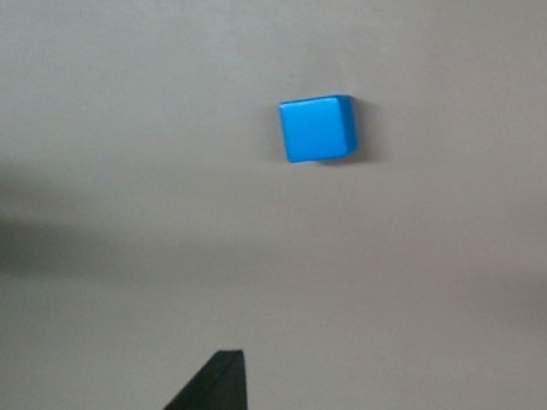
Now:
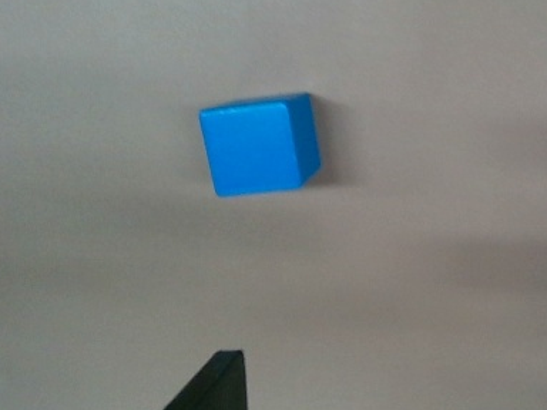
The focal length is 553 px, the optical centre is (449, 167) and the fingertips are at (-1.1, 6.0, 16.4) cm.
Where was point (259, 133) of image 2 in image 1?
[319, 118]
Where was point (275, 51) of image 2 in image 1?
[328, 67]
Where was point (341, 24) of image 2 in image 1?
[373, 48]
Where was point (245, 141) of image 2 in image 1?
[310, 123]
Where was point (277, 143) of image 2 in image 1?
[331, 125]
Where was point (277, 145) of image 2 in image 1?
[331, 127]
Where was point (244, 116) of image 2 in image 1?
[308, 106]
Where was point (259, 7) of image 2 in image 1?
[316, 37]
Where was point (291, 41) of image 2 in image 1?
[339, 60]
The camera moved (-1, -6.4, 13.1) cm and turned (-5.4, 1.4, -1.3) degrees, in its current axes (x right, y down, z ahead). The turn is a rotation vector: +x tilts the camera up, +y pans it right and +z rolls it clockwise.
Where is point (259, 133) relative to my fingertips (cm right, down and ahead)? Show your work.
In image 1: (319, 118)
Lens distortion: small
Corrected for the turn = (319, 118) rotated by (5.4, -1.4, 1.3) degrees = (305, 61)
Shift in y = 61 - 133 = -72 px
Pixels from centre = 61 - 167 = -106 px
Depth = (focal length × move down - pixels from centre × move ahead) / shift = (553 × (-6.4) - (-106) × 13.1) / (-72) = (-3539.2 - (-1388.6)) / (-72) = -2150.6 / (-72) = 29.9 cm
Right of the camera = (x - centre x) × depth / focal length = (259 - 449) × 29.9 / 553 = -10.3 cm
Down from the camera = (y - centre y) × depth / focal length = (133 - 167) × 29.9 / 553 = -1.8 cm
From the fingertips = (right, down, depth) - fingertips = (-10.3, -1.8, 29.9) - (-1.1, 6.0, 16.4) = (-9.2, -7.8, 13.5) cm
Between the fingers? no
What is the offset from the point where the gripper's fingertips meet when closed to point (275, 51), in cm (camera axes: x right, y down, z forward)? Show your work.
In image 1: (328, 67)
Lens distortion: small
Corrected for the turn = (328, 67) rotated by (5.4, -1.4, 1.3) degrees = (314, 8)
Shift in y = 8 - 51 = -43 px
Pixels from centre = 8 - 167 = -159 px
Depth = (focal length × move down - pixels from centre × move ahead) / shift = (553 × (-6.4) - (-159) × 13.1) / (-43) = (-3539.2 - (-2082.9)) / (-43) = -1456.3 / (-43) = 33.9 cm
Right of the camera = (x - centre x) × depth / focal length = (275 - 449) × 33.9 / 553 = -10.7 cm
Down from the camera = (y - centre y) × depth / focal length = (51 - 167) × 33.9 / 553 = -7.1 cm
From the fingertips = (right, down, depth) - fingertips = (-10.7, -7.1, 33.9) - (-1.1, 6.0, 16.4) = (-9.6, -13.1, 17.5) cm
Between the fingers? no
